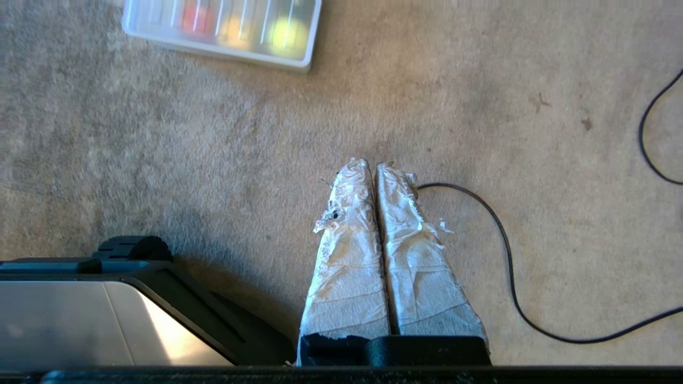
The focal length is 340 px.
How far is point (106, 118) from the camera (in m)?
0.57
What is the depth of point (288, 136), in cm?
56.8
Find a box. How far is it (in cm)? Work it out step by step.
Position in the image: (310, 31)
Opposite edges: (130, 36), (316, 36)
Span in pixels = 316 - 130 = 186 px
Physical span ~ 26.1 cm
Depth = focal length * physical span / span in pixels = 340 * 26.1 / 186 = 47.7 cm
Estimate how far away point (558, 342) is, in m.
0.59
